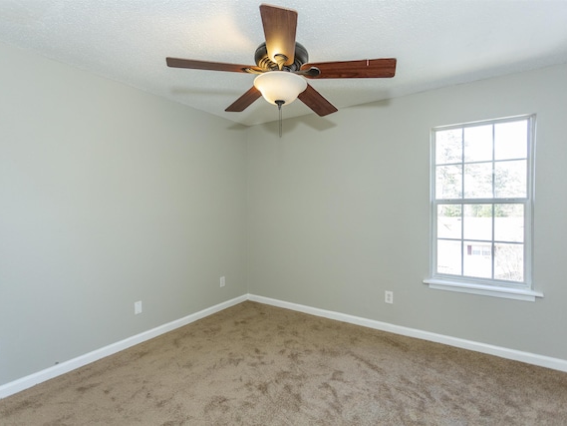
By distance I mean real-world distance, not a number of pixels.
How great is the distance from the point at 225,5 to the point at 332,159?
6.71 ft

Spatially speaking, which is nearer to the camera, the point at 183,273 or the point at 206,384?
the point at 206,384

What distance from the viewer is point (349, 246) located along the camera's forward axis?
10.9 feet

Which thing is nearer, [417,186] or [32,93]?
[32,93]

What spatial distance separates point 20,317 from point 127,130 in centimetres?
170

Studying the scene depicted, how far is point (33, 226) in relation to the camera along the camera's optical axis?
2172 mm

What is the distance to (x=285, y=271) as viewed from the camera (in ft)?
12.5

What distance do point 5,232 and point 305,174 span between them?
9.12 ft

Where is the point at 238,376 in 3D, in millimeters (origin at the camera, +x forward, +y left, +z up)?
(2274, 345, -1255)

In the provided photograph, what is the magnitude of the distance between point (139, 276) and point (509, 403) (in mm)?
3098

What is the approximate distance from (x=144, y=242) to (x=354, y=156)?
7.77 feet

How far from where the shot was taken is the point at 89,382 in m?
2.20

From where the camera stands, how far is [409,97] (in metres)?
2.97

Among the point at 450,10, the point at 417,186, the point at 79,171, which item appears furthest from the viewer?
the point at 417,186

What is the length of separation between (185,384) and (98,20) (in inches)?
98.6

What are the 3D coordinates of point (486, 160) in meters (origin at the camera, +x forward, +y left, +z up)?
(2.68, -1.83, 0.48)

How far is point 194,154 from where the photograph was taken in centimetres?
340

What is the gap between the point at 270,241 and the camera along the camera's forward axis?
394 cm

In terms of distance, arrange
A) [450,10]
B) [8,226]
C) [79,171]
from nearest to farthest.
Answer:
[450,10], [8,226], [79,171]

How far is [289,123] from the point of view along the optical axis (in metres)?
3.73

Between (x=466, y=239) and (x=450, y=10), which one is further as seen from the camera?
(x=466, y=239)

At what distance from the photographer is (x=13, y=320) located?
6.83ft

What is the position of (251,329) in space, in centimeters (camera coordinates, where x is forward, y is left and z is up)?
(313, 34, -123)
